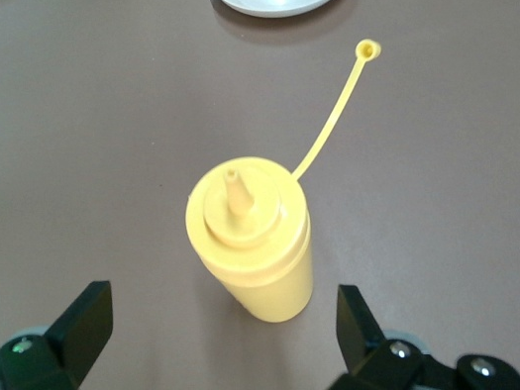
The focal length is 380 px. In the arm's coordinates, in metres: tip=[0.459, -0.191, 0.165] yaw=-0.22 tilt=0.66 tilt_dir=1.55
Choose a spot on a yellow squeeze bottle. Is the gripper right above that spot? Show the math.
Yellow squeeze bottle: at (254, 237)
Going straight down, the gripper lands at: (271, 331)
Offset right in the picture ≈ 0.012 m, after correcting for the viewing angle (in raw pixels, the point is left of the landing spot)
Offset up in the picture ≈ 0.023 m
Picture right, in the arm's axes = (cos(yaw), sin(yaw)) = (cos(-0.22), sin(-0.22)) = (0.976, -0.218)
Picture up, in the arm's axes = (-sin(yaw), cos(yaw)) = (0.218, 0.976)
Move = offset right × picture right + offset up × picture up = 0.012 × (0.976, -0.218) + 0.023 × (0.218, 0.976) = (0.017, 0.020) m
Goal = tip + move = (0.459, -0.191) + (0.017, 0.020) = (0.476, -0.171) m
Length of the move = √(0.017² + 0.020²) = 0.026 m
Lined up (within 0.02 m)? 0.026 ≥ 0.02, so no
